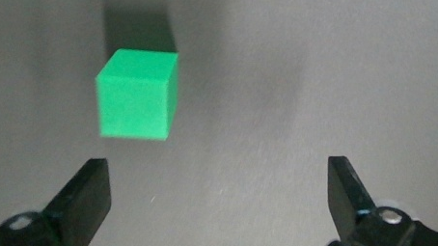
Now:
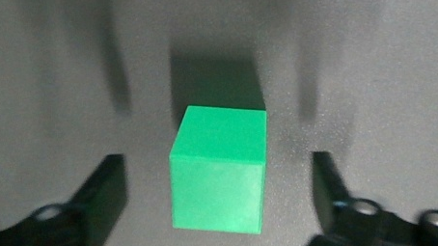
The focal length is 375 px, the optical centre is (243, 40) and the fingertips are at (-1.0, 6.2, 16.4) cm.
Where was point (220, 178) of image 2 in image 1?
[135, 93]
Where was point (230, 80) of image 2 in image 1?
[151, 30]
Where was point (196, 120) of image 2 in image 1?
[121, 58]
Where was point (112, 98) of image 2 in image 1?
[57, 42]
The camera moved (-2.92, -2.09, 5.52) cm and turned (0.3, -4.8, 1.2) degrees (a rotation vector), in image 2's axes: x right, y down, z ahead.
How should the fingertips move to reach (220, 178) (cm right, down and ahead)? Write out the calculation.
Match in image 1: (135, 93)
Lens distortion: small
Corrected for the turn = (135, 93) rotated by (-0.3, 4.8, -1.2) degrees = (169, 96)
Shift in y = 96 - 178 = -82 px
Pixels from centre = 96 - 40 = 56 px
Depth = (focal length * move down - pixels from centre * move ahead) / shift = (375 * (-2.09) - 56 * 5.52) / (-82) = (-783.75 - 309.12) / (-82) = -1092.87 / (-82) = 13.3 cm
Right of the camera = (x - centre x) * depth / focal length = (220 - 243) * 13.3 / 375 = -0.8 cm
Down from the camera = (y - centre y) * depth / focal length = (178 - 40) * 13.3 / 375 = 4.9 cm
Offset = (right, down, depth) - fingertips = (-0.8, 4.9, 13.3) - (-1.0, 6.2, 16.4) = (0.2, -1.3, -3.1) cm
Between the fingers? maybe
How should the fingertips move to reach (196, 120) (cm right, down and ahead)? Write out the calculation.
Match in image 1: (121, 58)
Lens distortion: small
Corrected for the turn = (121, 58) rotated by (-0.3, 4.8, -1.2) degrees = (155, 62)
Shift in y = 62 - 120 = -58 px
Pixels from centre = 62 - 40 = 22 px
Depth = (focal length * move down - pixels from centre * move ahead) / shift = (375 * (-2.09) - 22 * 5.52) / (-58) = (-783.75 - 121.44) / (-58) = -905.19 / (-58) = 15.6 cm
Right of the camera = (x - centre x) * depth / focal length = (196 - 243) * 15.6 / 375 = -2.0 cm
Down from the camera = (y - centre y) * depth / focal length = (120 - 40) * 15.6 / 375 = 3.3 cm
Offset = (right, down, depth) - fingertips = (-2.0, 3.3, 15.6) - (-1.0, 6.2, 16.4) = (-1.0, -2.9, -0.8) cm
Between the fingers? no
